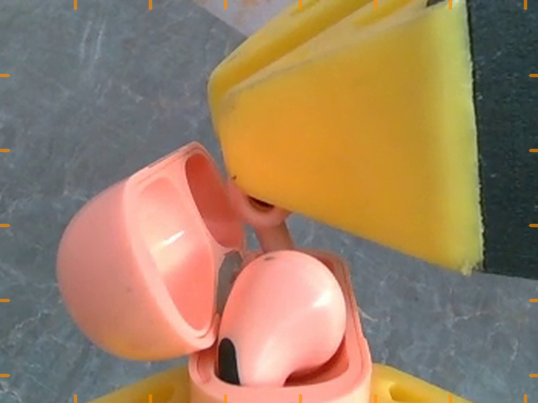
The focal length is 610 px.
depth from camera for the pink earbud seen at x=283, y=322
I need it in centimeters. 7
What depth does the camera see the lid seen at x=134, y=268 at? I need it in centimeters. 6
